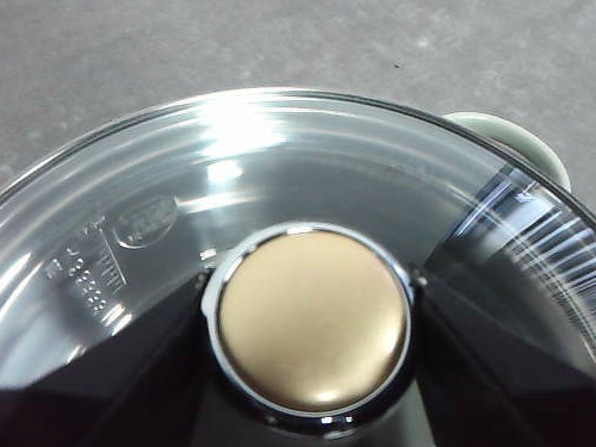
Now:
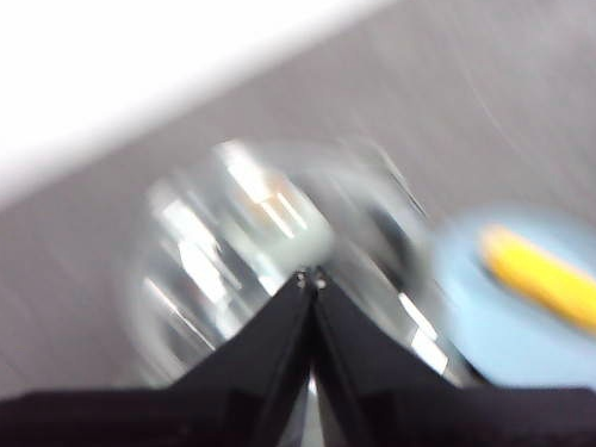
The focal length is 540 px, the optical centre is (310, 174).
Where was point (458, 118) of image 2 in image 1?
[585, 66]
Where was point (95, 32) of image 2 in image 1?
out of view
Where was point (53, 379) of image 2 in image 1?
out of view
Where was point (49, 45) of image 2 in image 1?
out of view
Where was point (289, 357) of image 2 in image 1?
on the gripper
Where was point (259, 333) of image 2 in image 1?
on the gripper
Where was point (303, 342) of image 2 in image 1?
on the gripper
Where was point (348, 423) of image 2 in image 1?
on the gripper
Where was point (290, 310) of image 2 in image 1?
on the gripper
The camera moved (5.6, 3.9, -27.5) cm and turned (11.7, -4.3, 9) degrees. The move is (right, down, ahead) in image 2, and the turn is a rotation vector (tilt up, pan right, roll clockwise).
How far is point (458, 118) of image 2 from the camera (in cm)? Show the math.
In image 1: (585, 66)
Lens distortion: small
Corrected for the turn = (585, 66) rotated by (-11.7, 4.3, -9) degrees = (617, 130)
Disparity in x = 617 − 458 = 159 px
Pixels from centre = 617 − 310 = 307 px
Depth = (focal length × move right − pixels from centre × move ahead) / disparity = (540 × 5.6 − 307 × (-27.5)) / 159 = (3024 − (-8442.5)) / 159 = 11466.5 / 159 = 72.1 cm
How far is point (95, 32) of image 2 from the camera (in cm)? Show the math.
In image 1: out of view, so can't triangulate
Depth ≈ 77.4 cm
